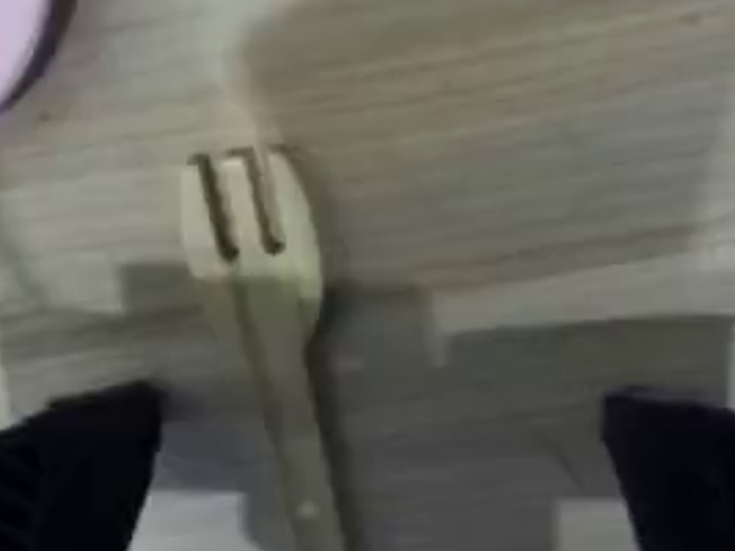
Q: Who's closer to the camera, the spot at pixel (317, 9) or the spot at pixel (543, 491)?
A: the spot at pixel (317, 9)
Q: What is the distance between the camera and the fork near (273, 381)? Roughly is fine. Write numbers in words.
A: eight inches
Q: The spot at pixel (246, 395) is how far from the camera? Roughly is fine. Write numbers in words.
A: eight inches
